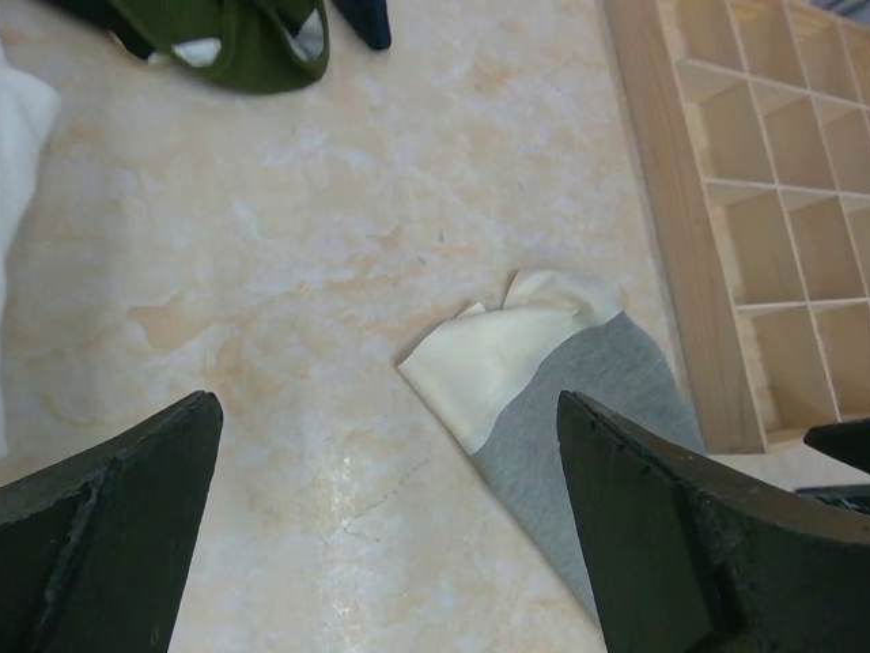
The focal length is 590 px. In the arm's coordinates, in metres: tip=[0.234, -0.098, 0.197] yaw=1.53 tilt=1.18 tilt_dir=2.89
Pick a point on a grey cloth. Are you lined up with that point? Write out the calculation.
Grey cloth: pixel (606, 363)
Spot straight below the gripper: (225, 446)
Gap right in the image ≈ 0.280 m
Gap up in the image ≈ 0.070 m
Image right, in the arm's axes = (cos(yaw), sin(yaw)) = (cos(1.53), sin(1.53)) = (0.041, 0.999)
Image up, in the arm's axes = (-sin(yaw), cos(yaw)) = (-0.999, 0.041)
Move = gap right * image right + gap up * image up = 0.280 * (0.041, 0.999) + 0.070 * (-0.999, 0.041) = (-0.058, 0.283) m
Target = tip + move = (0.234, -0.098) + (-0.058, 0.283) = (0.176, 0.185) m
Length of the move = sqrt((-0.058)^2 + 0.283^2) = 0.289 m
Lined up (within 0.02 m)? 0.289 >= 0.02, so no
